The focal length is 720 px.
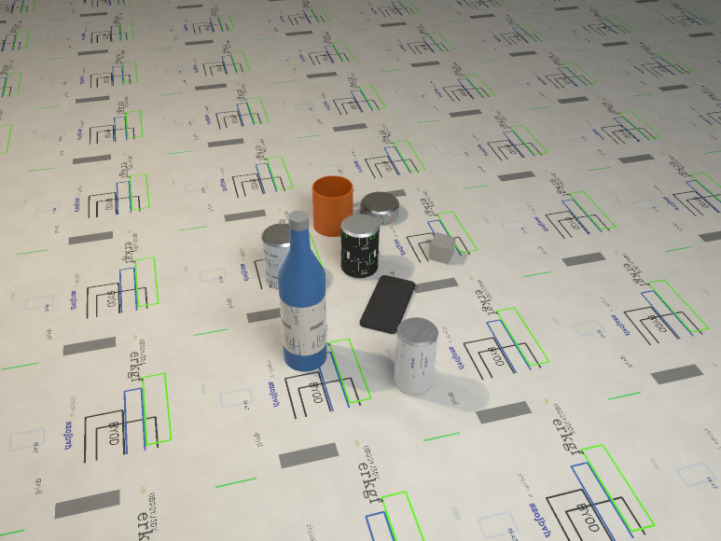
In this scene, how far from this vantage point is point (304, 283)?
3.659ft

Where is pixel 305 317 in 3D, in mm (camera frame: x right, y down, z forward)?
(-88, 76, 1156)

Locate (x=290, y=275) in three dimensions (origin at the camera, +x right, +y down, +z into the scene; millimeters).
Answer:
(-108, 8, 1115)

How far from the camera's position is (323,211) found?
4.898 feet

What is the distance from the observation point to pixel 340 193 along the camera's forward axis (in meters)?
1.554

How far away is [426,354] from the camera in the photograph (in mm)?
1141

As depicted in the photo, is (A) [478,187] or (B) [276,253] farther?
(A) [478,187]

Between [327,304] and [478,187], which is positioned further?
[478,187]

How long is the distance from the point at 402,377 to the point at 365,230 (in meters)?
0.317

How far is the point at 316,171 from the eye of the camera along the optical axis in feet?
5.672

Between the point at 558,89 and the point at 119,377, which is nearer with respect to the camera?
the point at 119,377

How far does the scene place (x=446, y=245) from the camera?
1445mm

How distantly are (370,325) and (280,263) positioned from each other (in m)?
0.208

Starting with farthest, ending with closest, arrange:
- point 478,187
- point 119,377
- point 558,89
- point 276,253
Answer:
point 558,89 > point 478,187 > point 276,253 > point 119,377

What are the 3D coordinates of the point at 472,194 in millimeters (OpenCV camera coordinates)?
(258, -175, 1662)

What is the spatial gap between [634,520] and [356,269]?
0.657 metres

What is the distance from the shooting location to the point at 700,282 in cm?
143.6

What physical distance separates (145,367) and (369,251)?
0.461 m

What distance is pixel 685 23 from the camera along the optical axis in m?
2.486

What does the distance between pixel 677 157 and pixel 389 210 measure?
0.789 metres

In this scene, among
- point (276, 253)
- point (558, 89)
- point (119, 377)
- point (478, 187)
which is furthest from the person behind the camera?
point (558, 89)

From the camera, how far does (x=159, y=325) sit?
4.323ft

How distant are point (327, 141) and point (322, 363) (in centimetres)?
76.8
